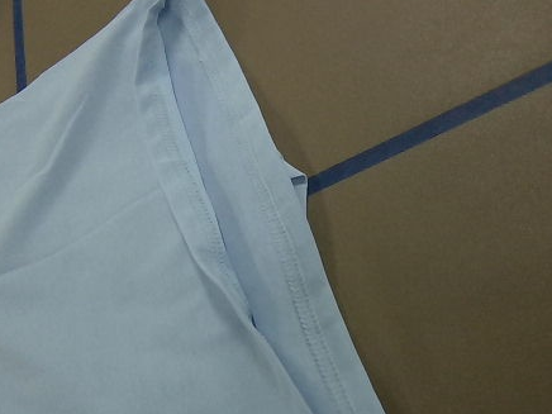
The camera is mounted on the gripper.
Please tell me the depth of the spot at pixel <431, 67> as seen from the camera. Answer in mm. 304 mm
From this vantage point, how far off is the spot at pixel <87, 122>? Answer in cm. 40.3 cm
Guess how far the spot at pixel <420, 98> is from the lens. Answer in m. 0.300 m
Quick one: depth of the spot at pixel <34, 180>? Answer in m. 0.399 m
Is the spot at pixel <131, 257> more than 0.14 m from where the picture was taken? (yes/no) Yes
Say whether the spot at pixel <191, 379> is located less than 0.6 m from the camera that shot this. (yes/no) Yes
